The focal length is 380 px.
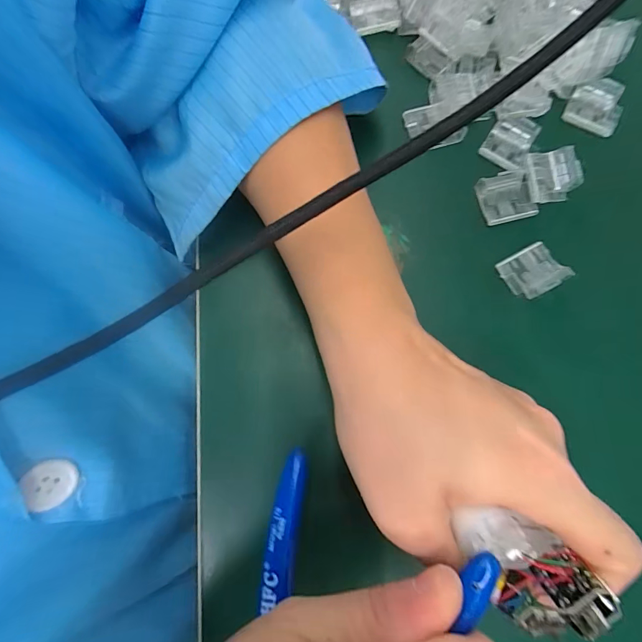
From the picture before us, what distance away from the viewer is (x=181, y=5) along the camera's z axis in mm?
140

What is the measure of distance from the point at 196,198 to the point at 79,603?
0.592 ft

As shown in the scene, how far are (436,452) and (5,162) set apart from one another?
0.175m

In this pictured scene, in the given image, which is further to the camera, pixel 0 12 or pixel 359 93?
pixel 359 93

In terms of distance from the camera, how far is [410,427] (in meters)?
0.127

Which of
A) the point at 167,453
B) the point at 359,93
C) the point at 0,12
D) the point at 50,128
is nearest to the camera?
the point at 0,12

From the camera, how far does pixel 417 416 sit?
0.128 meters

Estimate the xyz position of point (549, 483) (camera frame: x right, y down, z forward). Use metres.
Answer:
(0.071, 0.051, 0.119)

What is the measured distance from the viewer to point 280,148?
0.512 feet

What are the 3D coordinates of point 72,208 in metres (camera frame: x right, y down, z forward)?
(-0.101, -0.045, 0.154)

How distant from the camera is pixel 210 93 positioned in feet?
0.519

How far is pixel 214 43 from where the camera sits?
15.2 cm

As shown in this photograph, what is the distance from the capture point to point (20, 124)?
0.132 m

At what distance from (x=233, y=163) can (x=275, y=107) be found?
28 millimetres

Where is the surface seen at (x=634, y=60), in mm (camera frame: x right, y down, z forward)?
(179, -149, 217)

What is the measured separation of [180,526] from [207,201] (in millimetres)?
173

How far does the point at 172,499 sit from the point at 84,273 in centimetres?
12.6

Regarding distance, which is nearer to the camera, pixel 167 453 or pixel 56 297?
pixel 56 297

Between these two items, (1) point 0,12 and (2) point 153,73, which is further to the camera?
(2) point 153,73

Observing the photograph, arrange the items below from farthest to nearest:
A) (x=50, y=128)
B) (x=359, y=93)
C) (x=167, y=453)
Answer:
(x=167, y=453) → (x=359, y=93) → (x=50, y=128)

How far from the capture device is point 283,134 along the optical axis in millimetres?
155

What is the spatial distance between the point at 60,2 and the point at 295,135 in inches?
3.25

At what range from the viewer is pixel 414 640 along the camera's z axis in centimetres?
10.6
